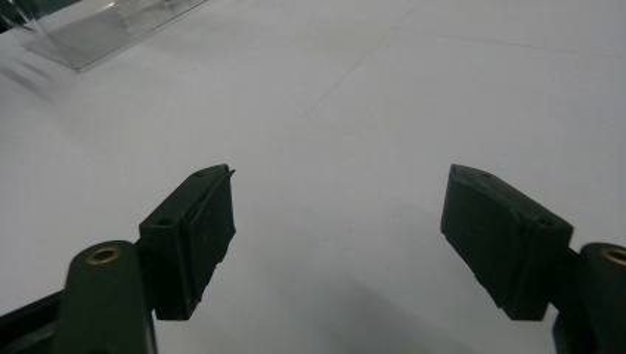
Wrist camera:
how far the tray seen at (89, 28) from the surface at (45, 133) 7.0 inches.
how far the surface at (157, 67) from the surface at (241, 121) 6.7 inches.
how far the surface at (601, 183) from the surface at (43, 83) 21.1 inches.
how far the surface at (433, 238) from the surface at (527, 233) 3.7 inches.
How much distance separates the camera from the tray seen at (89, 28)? 15.8 inches.
